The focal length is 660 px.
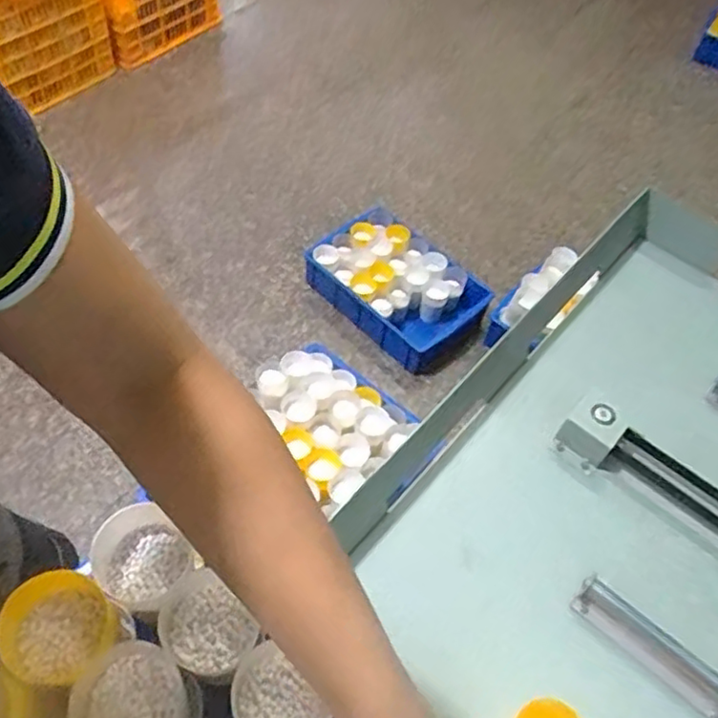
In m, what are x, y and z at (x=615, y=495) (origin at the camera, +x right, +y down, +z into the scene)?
(0.289, 0.153, 0.749)

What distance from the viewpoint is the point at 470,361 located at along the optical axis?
59.97 inches

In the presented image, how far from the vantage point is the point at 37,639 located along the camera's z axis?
41.4 cm

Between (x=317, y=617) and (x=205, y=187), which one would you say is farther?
(x=205, y=187)

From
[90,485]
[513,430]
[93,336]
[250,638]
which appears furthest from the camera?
[90,485]

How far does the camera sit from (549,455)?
784mm

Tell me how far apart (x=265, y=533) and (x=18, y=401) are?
1.254 meters

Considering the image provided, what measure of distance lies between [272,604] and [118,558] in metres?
0.194

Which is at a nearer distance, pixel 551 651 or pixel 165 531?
pixel 165 531

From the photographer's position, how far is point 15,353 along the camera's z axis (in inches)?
11.27

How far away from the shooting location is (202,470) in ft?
0.999

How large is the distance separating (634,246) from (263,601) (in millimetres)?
843

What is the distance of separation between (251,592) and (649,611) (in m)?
0.490

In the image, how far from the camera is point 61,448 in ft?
4.366

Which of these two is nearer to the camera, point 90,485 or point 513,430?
point 513,430

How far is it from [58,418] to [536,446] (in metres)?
1.012

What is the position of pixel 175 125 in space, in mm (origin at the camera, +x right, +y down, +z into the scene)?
(-511, -648, 1847)

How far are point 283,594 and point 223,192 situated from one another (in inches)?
62.33

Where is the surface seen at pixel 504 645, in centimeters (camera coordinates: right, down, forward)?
(15.6, 30.8, 71.4)

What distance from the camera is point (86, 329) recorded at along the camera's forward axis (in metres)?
0.280

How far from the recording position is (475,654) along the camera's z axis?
72.8 centimetres

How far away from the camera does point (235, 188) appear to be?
177.5 cm

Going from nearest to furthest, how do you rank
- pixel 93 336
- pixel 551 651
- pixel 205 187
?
pixel 93 336 < pixel 551 651 < pixel 205 187
